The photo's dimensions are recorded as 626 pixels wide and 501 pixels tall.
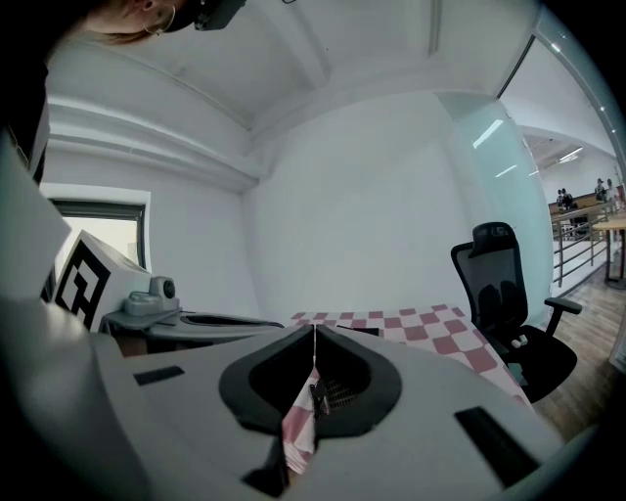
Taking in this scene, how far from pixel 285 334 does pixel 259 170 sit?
1691 mm

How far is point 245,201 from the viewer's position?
1665 mm

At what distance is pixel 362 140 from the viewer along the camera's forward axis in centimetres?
110.2

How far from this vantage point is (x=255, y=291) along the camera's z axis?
5.528 feet

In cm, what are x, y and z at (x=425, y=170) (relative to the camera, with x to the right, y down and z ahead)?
(88.9, -64.5, 93.4)

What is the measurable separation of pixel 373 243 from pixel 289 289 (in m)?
0.93

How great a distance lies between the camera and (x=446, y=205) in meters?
0.90

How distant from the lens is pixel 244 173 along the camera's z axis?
1.39 metres

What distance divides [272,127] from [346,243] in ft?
5.93

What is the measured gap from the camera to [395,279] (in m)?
1.09

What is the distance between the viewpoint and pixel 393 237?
3.551ft

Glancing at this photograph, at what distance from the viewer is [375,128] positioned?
1.05 metres

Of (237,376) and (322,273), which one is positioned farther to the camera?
(322,273)

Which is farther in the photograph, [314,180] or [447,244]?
[314,180]

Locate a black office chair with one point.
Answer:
[508,294]

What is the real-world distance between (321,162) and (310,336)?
1.47 metres

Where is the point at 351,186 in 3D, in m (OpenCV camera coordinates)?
(0.311, -0.550, 1.178)

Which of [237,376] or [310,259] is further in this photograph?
[310,259]
